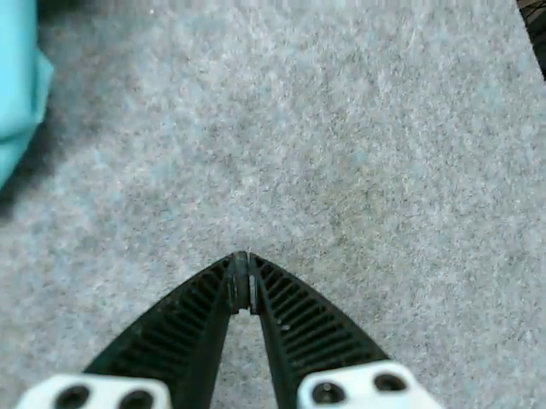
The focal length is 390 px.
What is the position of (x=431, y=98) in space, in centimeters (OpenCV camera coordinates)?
(7.9, -4.8, 18.3)

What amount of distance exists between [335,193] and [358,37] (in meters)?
0.068

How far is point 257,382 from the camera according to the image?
163mm

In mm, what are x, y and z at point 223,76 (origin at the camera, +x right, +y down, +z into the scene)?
(-15, -47, 147)

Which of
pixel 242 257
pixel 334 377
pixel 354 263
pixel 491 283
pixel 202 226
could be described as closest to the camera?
pixel 334 377

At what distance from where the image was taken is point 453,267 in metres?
0.197

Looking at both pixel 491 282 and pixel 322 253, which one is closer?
pixel 322 253

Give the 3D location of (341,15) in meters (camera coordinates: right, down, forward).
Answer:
(0.033, -0.077, 0.163)

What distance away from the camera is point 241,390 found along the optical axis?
16.1 centimetres

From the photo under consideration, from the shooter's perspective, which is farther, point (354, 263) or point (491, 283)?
point (491, 283)

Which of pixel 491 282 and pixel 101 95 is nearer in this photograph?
pixel 101 95

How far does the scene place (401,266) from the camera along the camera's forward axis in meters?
0.185

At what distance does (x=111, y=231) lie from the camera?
0.137 meters

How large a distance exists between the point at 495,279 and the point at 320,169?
121 mm

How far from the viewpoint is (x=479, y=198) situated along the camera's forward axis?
0.198 m

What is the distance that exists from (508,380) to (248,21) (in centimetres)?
23.5

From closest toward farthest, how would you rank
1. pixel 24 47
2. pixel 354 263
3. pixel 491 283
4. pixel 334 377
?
pixel 334 377, pixel 24 47, pixel 354 263, pixel 491 283

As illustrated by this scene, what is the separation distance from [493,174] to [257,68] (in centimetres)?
13.5

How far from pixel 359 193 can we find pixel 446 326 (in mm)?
88

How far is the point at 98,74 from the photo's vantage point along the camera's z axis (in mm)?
132

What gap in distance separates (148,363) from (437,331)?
6.44 inches

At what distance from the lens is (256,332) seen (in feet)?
0.528

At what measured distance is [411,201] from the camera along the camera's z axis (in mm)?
184
